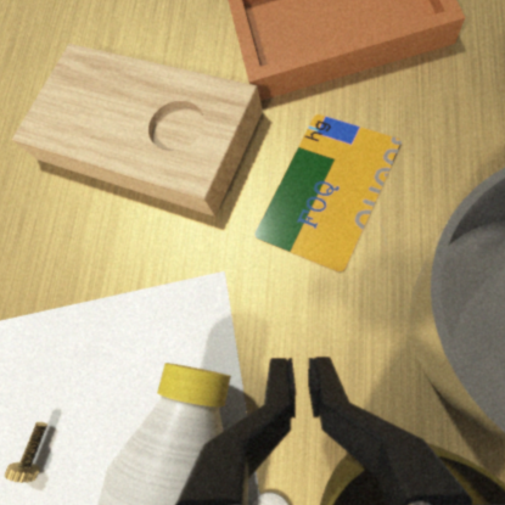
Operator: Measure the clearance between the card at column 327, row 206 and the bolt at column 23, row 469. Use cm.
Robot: 14.6cm
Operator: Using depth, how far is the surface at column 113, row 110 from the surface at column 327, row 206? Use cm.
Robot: 13.9cm
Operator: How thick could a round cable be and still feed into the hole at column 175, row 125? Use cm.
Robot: 3.3cm
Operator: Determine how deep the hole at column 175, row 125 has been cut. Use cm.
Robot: 0.5cm
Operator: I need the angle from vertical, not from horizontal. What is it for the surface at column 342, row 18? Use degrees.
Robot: 90 degrees
